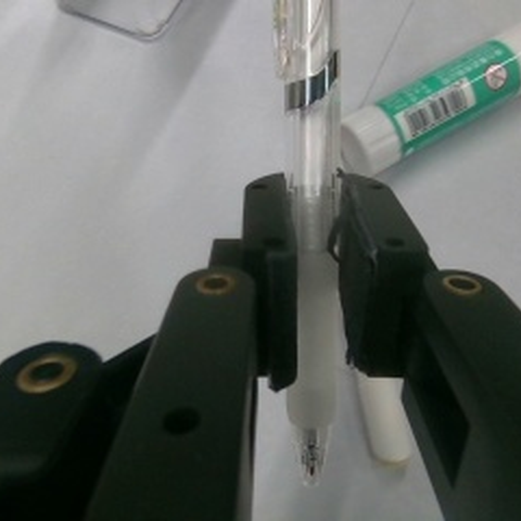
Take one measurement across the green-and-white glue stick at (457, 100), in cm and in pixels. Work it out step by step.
True size: about 2.3 cm
Edge pixels: (439, 67), (468, 120)
Size in pixels = sqrt((468 - 439)^2 + (120 - 67)^2) = 60 px
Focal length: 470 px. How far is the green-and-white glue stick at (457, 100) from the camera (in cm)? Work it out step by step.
Distance from the camera = focal length * true size / size in pixels = 470 * 2.3 / 60 = 18.0 cm
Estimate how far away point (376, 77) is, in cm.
20.9
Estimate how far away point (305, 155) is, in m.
0.090
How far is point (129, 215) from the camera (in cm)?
19.6
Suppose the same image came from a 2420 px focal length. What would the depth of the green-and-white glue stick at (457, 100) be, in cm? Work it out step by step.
Distance from the camera = focal length * true size / size in pixels = 2420 * 2.3 / 60 = 92.8 cm
